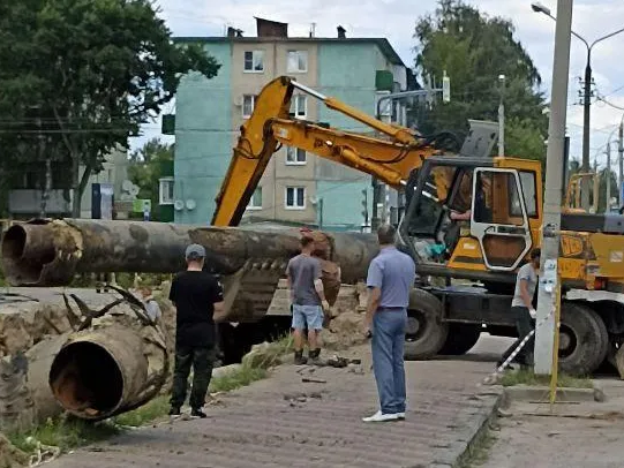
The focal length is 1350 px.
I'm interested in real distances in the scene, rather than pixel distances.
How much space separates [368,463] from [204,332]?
2524 millimetres

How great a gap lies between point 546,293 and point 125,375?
298 inches

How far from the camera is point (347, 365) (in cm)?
1807

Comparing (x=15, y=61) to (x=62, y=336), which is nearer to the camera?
(x=62, y=336)

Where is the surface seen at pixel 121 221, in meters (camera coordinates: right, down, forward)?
(-2.35, -0.15, 16.62)

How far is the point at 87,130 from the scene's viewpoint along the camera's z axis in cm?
6125

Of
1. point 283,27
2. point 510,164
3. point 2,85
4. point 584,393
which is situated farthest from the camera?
point 283,27

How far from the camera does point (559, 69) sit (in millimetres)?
16310

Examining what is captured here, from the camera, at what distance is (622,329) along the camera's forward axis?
19.5m

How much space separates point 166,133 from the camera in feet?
234

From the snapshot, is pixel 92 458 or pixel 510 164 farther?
pixel 510 164

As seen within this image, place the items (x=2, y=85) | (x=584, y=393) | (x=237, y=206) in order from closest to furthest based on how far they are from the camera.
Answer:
(x=584, y=393), (x=237, y=206), (x=2, y=85)

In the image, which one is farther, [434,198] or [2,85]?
[2,85]

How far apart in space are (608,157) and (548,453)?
133 feet

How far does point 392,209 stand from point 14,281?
9703mm

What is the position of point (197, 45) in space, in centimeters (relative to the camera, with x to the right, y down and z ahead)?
(-537, -886, 6326)

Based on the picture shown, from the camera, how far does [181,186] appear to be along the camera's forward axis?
72.4 m

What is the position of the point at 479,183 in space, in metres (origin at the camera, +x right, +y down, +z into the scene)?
(2.42, -0.73, 19.52)

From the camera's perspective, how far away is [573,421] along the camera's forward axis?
14.2 metres

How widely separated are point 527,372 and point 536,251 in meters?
2.78

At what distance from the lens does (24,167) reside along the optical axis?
214 ft

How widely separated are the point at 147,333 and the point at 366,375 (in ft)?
20.7

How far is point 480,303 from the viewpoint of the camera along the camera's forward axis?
20.0 metres
